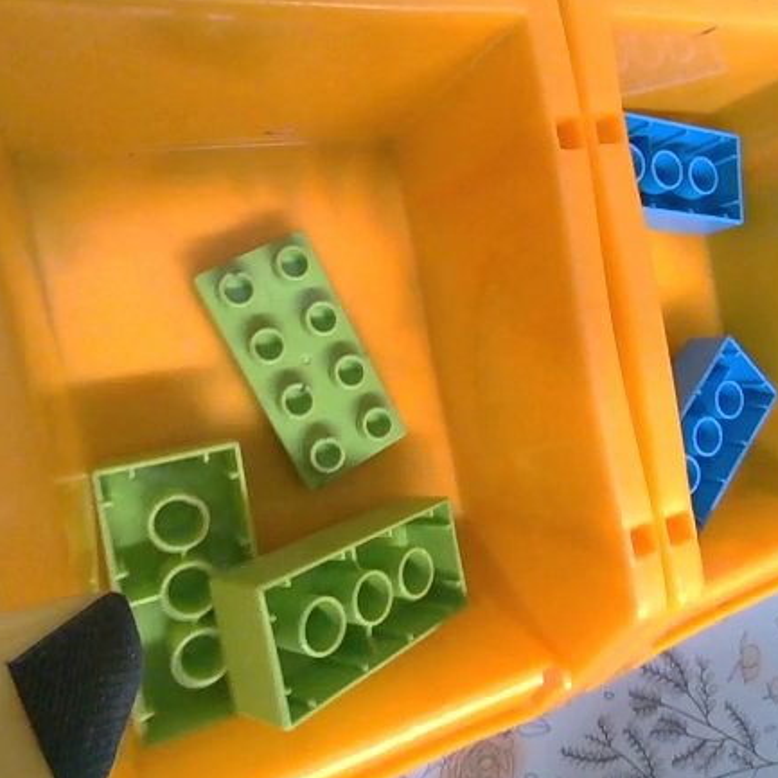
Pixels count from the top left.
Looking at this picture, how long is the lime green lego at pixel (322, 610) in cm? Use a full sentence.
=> The span of the lime green lego at pixel (322, 610) along its longest direction is 6.5 cm.
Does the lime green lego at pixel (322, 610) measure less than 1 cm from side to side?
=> no
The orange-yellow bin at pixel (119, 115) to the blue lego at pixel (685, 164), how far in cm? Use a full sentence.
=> The orange-yellow bin at pixel (119, 115) and the blue lego at pixel (685, 164) sit about 17.2 cm from each other.
